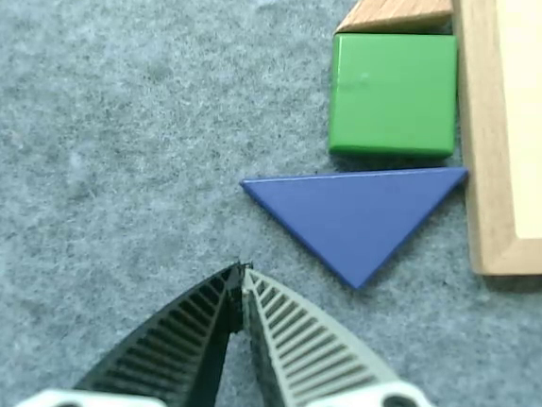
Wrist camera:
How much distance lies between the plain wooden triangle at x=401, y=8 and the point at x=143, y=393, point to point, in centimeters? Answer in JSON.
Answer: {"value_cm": 11.5}
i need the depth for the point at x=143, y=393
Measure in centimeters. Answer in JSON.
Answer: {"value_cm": 7.9}
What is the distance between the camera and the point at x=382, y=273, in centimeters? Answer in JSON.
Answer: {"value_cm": 12.4}
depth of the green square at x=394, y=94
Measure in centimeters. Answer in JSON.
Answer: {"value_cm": 11.8}
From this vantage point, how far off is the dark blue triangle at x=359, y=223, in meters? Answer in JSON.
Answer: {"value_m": 0.117}
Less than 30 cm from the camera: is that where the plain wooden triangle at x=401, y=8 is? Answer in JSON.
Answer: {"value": true}
